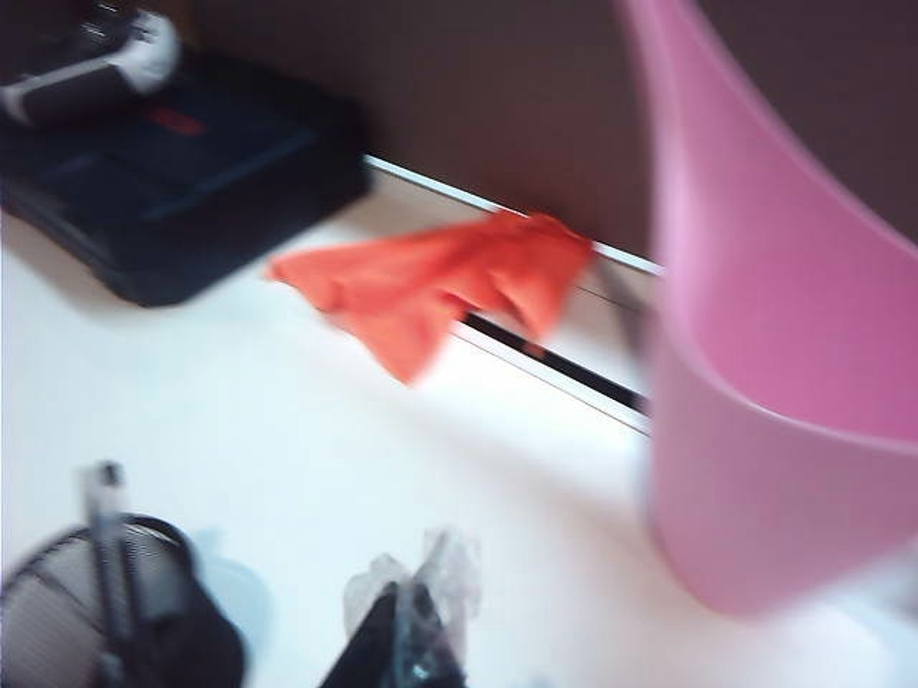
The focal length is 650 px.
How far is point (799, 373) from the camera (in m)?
0.32
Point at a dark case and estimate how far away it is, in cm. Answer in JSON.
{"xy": [177, 187], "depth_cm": 54.2}
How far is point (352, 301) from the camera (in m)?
0.52
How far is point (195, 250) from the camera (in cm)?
55.2
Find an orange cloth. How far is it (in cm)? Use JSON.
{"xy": [396, 293], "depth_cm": 54.0}
